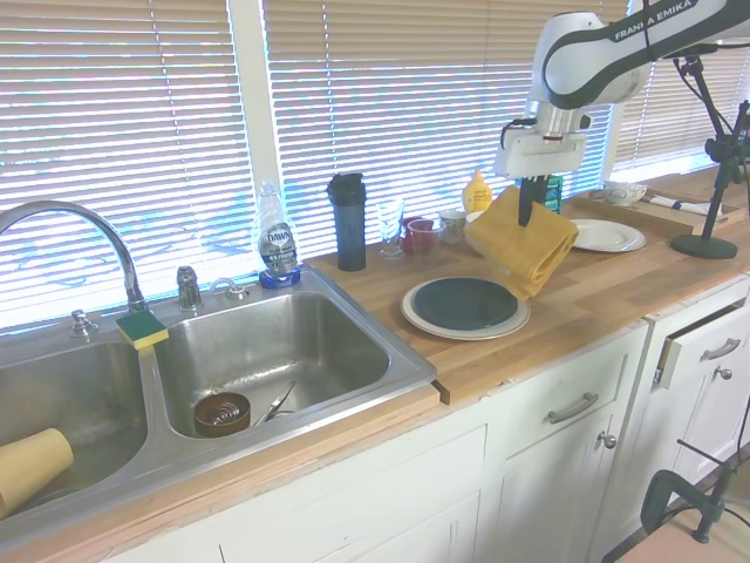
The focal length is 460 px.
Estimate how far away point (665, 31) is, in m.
0.557
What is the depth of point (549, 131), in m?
0.782
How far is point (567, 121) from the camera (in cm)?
77.5
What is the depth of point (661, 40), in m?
0.561
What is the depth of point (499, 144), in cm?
79.6
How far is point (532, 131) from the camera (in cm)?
79.1
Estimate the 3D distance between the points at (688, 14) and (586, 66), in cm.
11.7
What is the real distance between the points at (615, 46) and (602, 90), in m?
0.061
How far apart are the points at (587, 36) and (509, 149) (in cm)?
20.1
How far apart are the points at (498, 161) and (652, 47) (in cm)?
27.6
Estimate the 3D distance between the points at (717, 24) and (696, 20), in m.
0.022
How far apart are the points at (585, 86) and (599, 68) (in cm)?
2.6
